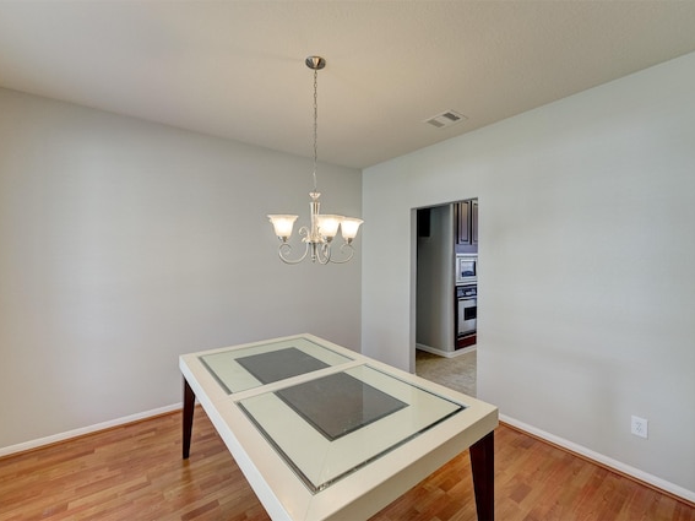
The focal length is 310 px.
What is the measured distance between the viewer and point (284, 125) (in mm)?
2796

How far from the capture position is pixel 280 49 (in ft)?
5.84

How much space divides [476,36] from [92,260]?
3.10 m

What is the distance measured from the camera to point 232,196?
316 cm

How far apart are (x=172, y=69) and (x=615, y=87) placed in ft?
9.57

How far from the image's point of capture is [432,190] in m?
3.27

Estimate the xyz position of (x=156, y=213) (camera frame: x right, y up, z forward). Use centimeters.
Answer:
(-168, 41, 277)

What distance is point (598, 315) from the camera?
81.8 inches

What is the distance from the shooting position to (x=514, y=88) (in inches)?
84.3

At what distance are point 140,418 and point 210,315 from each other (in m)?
0.99

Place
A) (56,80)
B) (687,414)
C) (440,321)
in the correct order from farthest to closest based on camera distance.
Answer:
(440,321)
(56,80)
(687,414)

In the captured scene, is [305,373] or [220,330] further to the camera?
[220,330]

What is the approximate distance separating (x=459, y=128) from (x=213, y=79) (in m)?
2.05

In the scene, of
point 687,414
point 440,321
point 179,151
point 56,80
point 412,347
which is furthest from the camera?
point 440,321

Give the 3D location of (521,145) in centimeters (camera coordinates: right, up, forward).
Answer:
(145, 96, 251)

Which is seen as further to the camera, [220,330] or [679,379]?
[220,330]

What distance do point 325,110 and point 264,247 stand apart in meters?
1.54

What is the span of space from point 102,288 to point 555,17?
137 inches

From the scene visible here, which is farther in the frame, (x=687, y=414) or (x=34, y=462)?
(x=34, y=462)

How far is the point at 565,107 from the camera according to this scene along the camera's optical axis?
225 centimetres

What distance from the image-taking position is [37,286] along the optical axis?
2337mm

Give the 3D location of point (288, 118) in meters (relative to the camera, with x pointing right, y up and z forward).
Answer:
(-0.50, 1.21, 2.65)

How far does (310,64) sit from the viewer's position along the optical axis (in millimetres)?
1891
